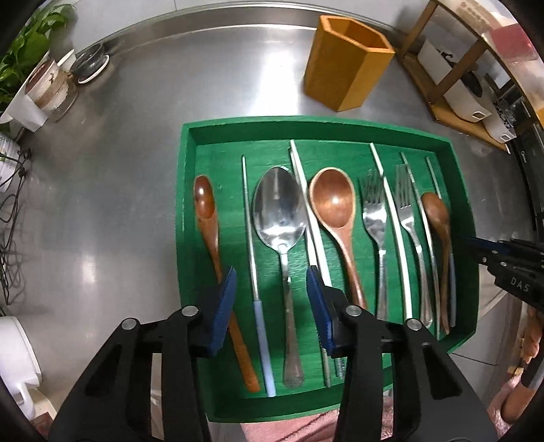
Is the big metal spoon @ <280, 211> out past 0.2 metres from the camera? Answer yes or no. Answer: No
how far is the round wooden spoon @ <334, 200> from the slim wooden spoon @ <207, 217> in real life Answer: 0.111 metres
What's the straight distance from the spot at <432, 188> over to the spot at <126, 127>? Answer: 0.400 metres
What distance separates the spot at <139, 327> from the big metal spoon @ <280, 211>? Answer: 0.129 metres
